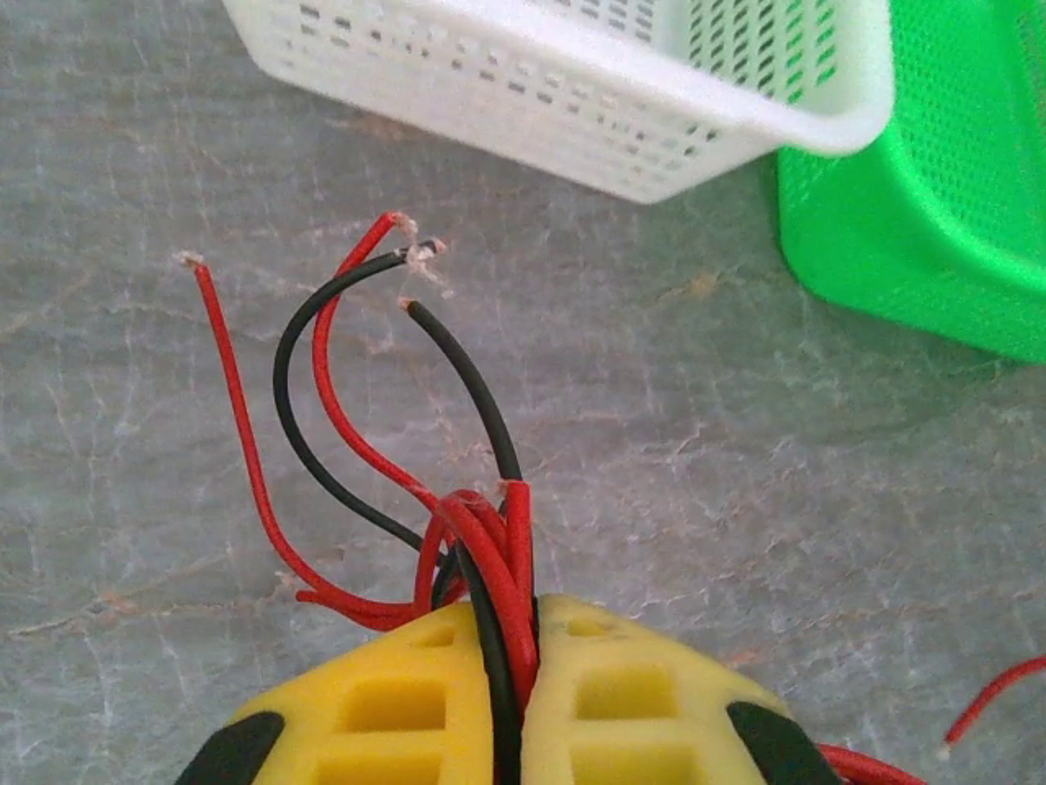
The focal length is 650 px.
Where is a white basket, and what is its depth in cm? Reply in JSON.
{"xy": [683, 102], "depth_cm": 19.5}
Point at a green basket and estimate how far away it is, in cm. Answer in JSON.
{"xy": [917, 229], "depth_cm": 23.7}
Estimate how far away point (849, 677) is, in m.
0.274
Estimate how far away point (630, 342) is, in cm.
28.8
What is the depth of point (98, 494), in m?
0.206
